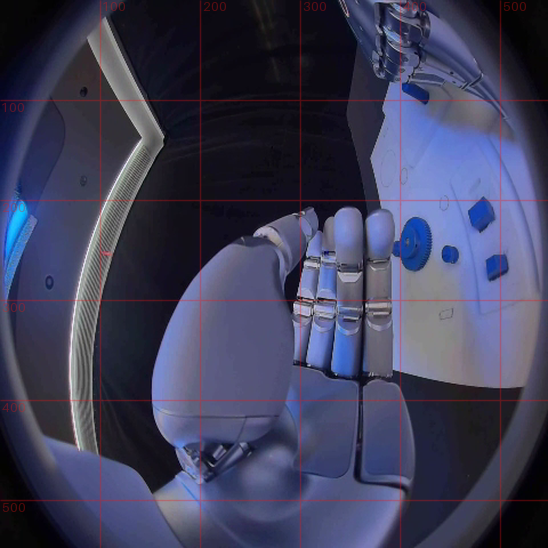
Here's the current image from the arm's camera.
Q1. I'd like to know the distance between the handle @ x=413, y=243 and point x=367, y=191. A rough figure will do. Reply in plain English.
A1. Just about 11 in.

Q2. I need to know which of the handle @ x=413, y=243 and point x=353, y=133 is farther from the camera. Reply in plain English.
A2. Looks like point x=353, y=133.

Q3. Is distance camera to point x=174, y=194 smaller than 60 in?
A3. Yes.

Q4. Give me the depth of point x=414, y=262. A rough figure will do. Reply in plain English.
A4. I'd estimate 6 in.

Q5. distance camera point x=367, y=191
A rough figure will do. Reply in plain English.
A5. 14 in.

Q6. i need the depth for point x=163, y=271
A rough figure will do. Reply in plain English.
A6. 31 in, roughly.

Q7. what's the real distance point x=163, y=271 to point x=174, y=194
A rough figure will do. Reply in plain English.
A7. approx 18 in

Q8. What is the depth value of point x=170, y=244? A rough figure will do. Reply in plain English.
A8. It's 32 in away.

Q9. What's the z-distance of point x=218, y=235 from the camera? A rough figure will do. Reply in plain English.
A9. About 31 in.

